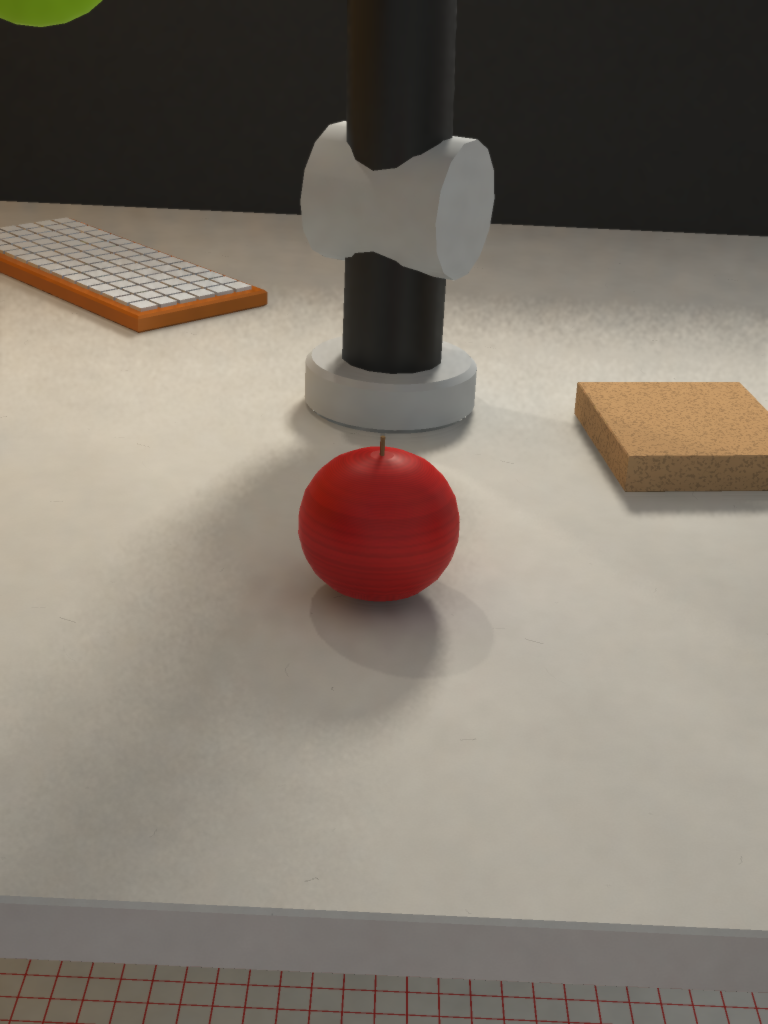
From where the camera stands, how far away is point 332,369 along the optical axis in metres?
1.024

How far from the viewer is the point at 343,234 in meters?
0.988

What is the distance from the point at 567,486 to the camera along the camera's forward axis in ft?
3.107

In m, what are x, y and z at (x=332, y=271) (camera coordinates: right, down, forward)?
(-0.047, -0.218, 1.376)

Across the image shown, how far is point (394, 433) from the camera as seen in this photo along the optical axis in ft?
3.334

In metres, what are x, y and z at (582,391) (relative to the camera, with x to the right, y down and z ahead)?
(0.136, -0.083, 1.041)

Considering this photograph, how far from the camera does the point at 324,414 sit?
1028mm

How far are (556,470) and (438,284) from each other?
15.1 centimetres

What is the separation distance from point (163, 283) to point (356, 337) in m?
0.299

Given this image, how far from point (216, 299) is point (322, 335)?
3.85 inches

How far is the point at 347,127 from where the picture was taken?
0.978 metres

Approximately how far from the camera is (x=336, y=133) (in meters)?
0.992

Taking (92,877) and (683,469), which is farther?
(683,469)

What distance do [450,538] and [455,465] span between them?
202 mm

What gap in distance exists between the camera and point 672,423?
0.987 meters

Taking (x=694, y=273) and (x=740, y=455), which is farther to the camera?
(x=694, y=273)

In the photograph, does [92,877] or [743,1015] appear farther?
[743,1015]
